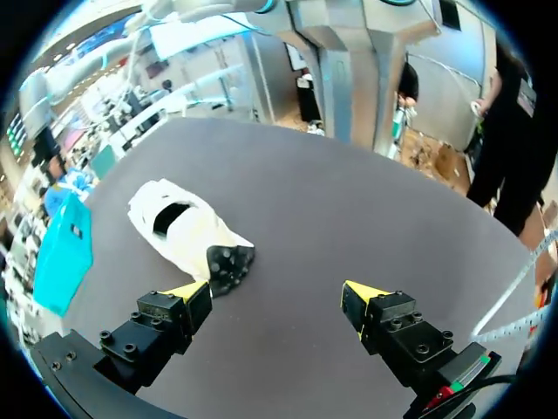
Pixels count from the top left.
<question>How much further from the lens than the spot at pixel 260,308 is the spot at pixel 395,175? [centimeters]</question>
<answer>9.2</answer>
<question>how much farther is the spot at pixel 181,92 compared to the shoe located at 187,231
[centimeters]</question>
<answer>143.9</answer>
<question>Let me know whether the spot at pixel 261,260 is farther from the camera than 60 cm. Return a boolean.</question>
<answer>false</answer>
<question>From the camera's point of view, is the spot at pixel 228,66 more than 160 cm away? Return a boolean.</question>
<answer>true</answer>
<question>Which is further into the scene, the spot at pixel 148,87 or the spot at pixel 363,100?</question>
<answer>spot at pixel 148,87</answer>
